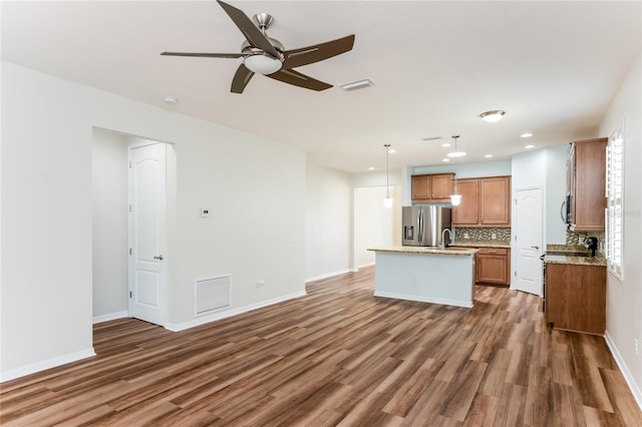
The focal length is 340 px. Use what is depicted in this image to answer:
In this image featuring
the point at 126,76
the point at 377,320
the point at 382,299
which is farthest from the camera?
the point at 382,299

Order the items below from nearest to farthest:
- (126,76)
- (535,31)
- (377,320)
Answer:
(535,31), (126,76), (377,320)

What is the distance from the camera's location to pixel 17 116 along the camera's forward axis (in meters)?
3.10

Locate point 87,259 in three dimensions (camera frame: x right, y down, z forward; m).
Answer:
(-2.43, 0.48, 3.58)

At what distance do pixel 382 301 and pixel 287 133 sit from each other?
332 cm

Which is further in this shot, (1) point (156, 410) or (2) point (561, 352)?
(2) point (561, 352)

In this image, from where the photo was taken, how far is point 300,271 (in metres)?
6.58

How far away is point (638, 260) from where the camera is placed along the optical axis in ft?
8.89

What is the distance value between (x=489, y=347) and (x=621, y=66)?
3.02 meters

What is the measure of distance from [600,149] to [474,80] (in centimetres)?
217

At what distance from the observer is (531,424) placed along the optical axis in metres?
2.38

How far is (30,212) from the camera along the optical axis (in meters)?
3.16

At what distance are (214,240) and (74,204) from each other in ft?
5.88

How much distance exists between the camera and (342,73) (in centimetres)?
316

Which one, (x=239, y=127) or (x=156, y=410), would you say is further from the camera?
(x=239, y=127)

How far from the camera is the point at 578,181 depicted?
170 inches

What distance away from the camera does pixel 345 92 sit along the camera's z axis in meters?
3.63

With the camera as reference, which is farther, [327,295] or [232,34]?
[327,295]

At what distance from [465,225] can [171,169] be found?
6.39m

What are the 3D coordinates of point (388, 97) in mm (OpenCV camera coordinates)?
(743, -1272, 3764)

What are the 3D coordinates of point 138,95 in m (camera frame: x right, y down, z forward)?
(-2.00, -1.30, 3.77)

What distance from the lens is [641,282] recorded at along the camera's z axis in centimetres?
263

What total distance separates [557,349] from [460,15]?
3.62 m
